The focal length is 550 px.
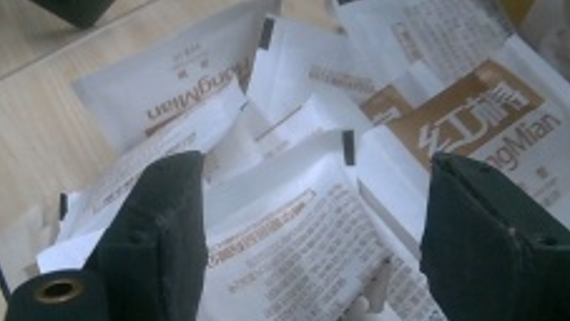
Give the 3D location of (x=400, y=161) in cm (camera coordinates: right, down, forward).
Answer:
(2.8, 0.0, 13.5)

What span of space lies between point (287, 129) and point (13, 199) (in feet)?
0.288

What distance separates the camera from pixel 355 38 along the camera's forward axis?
167mm

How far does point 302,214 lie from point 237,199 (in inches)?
0.61

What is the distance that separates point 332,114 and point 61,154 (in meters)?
0.091

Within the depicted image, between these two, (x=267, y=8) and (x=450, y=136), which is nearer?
(x=450, y=136)

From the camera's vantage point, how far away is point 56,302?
0.203 feet

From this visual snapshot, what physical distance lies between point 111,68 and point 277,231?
0.226ft

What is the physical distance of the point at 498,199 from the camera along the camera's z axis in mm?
79

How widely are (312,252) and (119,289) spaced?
5.8 cm

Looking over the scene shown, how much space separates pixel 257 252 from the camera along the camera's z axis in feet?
0.397

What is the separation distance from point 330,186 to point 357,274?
2.3 centimetres

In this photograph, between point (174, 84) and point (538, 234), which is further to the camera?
point (174, 84)

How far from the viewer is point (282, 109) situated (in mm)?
157

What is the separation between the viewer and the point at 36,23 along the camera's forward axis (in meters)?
0.246

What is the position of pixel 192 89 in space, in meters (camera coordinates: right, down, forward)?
(-0.029, -0.023, 0.171)

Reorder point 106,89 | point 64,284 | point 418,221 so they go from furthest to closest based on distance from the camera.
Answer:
1. point 106,89
2. point 418,221
3. point 64,284

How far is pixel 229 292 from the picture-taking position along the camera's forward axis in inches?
4.52

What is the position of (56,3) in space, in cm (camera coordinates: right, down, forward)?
(-9.8, -6.7, 22.9)

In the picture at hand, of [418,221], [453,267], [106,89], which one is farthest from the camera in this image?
[106,89]

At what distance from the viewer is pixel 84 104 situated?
0.509ft

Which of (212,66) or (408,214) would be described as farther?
(212,66)

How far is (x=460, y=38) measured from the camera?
16.3 centimetres
